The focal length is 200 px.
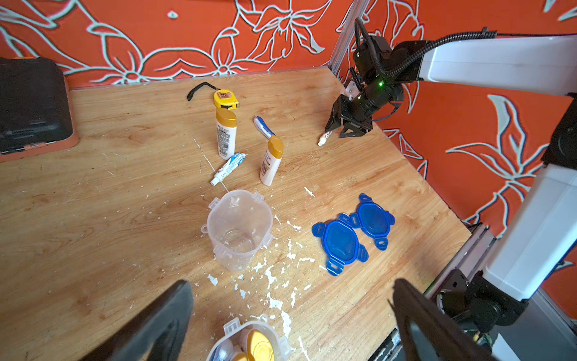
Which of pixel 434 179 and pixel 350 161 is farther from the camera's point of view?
pixel 434 179

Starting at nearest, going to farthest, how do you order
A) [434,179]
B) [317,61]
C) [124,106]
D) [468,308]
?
[468,308] → [124,106] → [434,179] → [317,61]

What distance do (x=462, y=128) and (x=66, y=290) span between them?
35.06 inches

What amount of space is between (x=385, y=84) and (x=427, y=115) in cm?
32.8

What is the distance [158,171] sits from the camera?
0.40m

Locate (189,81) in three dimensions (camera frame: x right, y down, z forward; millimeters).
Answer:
(-282, -239, 554)

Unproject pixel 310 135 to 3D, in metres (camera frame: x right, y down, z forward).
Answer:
(0.053, -0.104, 0.581)

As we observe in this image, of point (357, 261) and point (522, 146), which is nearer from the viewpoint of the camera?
point (357, 261)

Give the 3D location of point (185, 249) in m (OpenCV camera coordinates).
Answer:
(-0.183, 0.120, 0.346)

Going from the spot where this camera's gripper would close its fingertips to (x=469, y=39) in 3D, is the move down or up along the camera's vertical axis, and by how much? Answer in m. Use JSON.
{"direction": "up", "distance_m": 0.245}

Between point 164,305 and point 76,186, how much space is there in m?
0.42

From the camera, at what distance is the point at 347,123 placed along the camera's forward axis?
0.49 meters

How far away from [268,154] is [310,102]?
35.0cm

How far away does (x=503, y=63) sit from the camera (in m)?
0.28

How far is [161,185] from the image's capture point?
0.39 meters

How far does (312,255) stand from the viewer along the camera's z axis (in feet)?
1.32

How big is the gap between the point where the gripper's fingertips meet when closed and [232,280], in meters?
0.29

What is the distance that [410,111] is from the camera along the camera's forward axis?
0.67m

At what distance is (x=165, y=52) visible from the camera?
19.92 inches

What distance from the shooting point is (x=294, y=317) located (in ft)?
1.11

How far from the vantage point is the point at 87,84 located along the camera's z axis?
471mm

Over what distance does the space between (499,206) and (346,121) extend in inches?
19.04

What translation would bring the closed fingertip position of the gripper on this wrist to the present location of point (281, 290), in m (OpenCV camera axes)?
(-0.019, 0.140, 0.259)

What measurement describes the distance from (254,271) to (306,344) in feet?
0.44

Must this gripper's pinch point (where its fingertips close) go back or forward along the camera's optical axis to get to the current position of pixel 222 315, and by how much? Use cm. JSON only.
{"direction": "forward", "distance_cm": 21.9}

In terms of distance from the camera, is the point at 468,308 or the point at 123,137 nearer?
the point at 468,308

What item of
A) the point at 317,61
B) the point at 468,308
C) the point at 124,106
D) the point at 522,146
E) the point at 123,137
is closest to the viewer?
the point at 468,308
